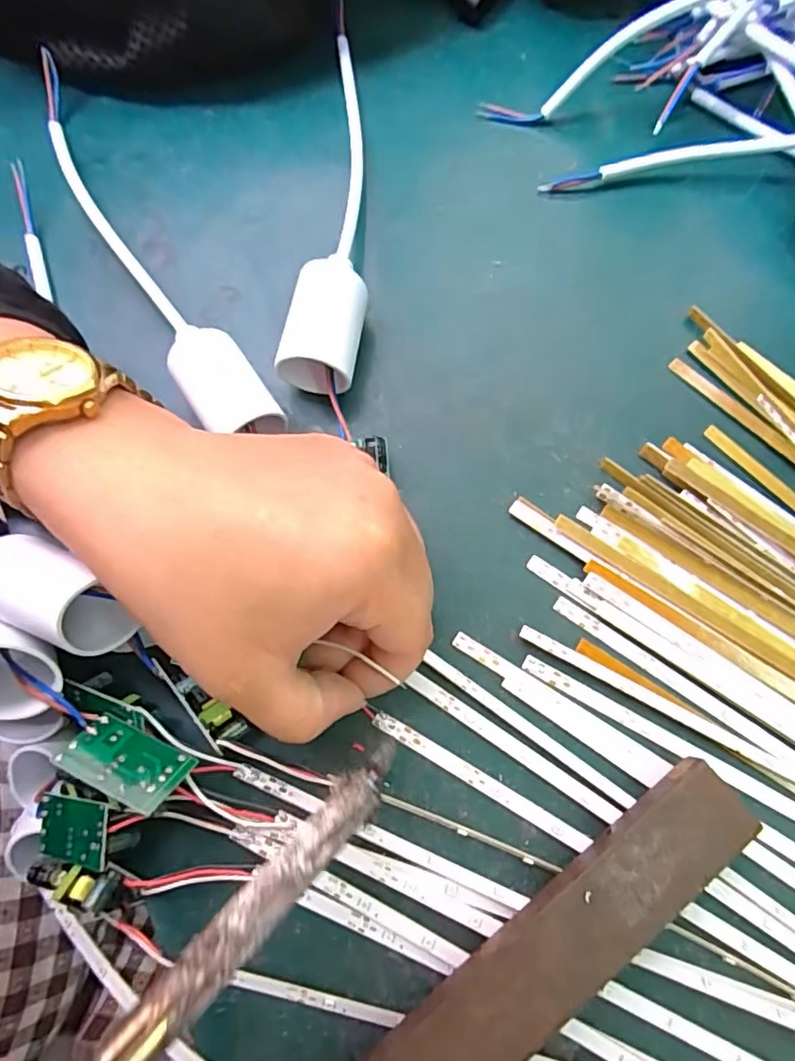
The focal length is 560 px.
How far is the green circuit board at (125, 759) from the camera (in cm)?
17.6
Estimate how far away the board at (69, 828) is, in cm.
18.4
